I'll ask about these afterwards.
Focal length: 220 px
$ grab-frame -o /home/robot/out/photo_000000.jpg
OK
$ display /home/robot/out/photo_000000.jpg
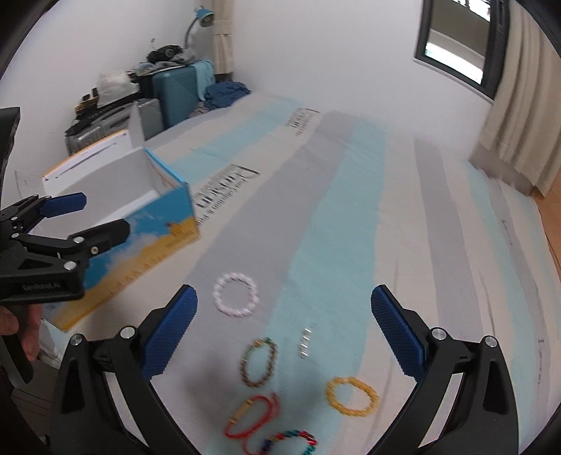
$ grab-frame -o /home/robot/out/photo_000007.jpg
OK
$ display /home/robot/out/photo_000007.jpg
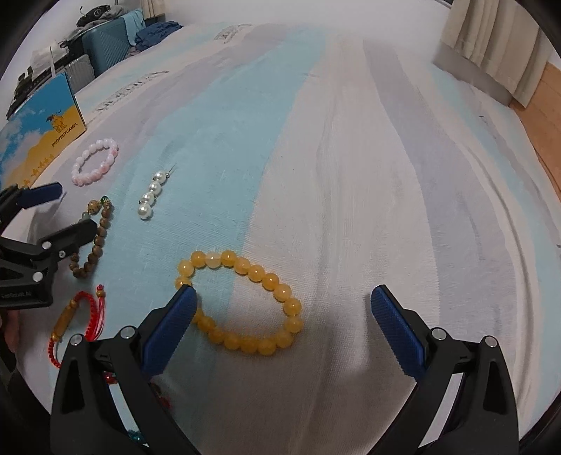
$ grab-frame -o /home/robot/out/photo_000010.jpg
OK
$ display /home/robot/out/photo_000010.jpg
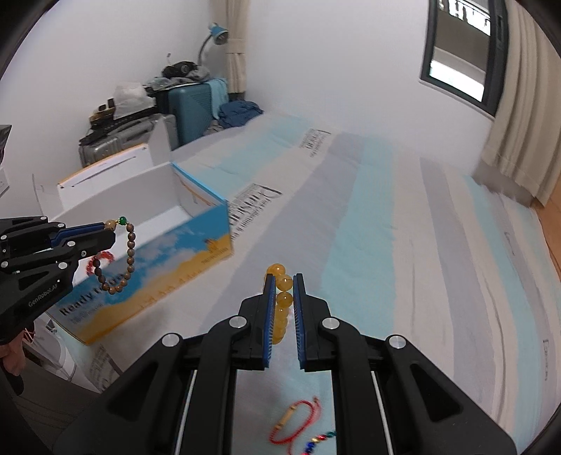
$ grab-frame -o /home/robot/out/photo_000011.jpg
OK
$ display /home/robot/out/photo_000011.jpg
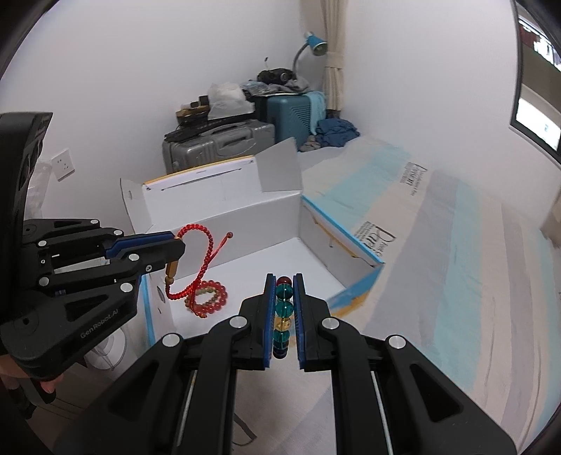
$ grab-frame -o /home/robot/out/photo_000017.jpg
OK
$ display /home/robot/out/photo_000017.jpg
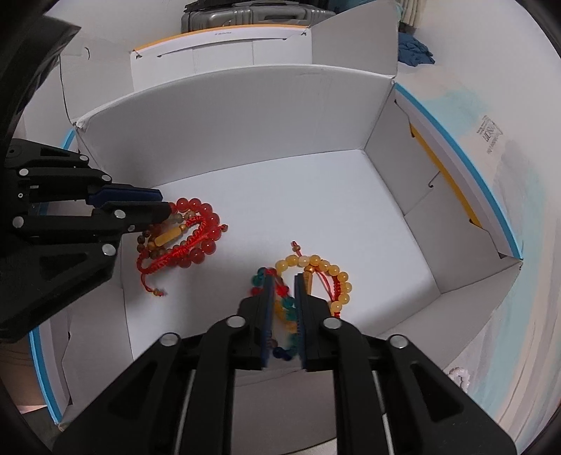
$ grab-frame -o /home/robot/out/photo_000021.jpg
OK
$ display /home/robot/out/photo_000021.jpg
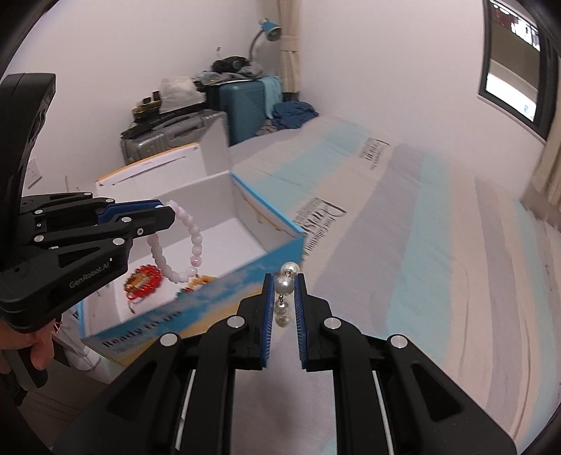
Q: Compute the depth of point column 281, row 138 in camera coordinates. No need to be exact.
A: 91 centimeters
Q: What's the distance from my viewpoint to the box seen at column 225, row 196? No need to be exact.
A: 45 centimeters
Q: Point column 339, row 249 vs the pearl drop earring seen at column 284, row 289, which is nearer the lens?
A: The pearl drop earring seen at column 284, row 289
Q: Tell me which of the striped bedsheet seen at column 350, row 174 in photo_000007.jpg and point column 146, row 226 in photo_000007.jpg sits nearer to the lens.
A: Point column 146, row 226 in photo_000007.jpg
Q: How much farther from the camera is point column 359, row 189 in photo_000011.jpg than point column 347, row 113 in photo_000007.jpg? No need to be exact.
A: 48 centimeters
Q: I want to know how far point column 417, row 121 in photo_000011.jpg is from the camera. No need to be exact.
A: 86 centimeters
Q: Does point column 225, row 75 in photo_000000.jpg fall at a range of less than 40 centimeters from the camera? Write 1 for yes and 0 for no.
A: 0
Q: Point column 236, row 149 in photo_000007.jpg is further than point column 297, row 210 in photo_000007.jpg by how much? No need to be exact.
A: 3 centimeters
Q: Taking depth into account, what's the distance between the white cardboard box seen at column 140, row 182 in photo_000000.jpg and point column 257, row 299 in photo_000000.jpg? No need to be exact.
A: 39 centimeters
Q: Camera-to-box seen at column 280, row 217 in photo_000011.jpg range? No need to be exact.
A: 46 centimeters
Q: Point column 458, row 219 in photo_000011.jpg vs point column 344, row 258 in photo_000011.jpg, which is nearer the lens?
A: Point column 344, row 258 in photo_000011.jpg
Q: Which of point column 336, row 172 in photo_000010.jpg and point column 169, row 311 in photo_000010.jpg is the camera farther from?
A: Point column 336, row 172 in photo_000010.jpg
